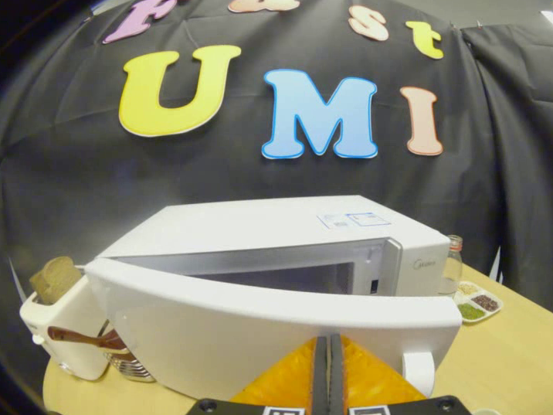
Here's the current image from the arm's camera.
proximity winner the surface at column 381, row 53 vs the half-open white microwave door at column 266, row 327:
The half-open white microwave door at column 266, row 327.
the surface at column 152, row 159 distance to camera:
59 cm.
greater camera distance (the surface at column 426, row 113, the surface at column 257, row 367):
The surface at column 426, row 113.
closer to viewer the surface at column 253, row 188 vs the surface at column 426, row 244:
The surface at column 426, row 244.
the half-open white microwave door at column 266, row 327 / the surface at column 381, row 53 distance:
100 cm.
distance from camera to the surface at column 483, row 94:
72 cm.
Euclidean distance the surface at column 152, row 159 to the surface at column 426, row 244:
65 cm.
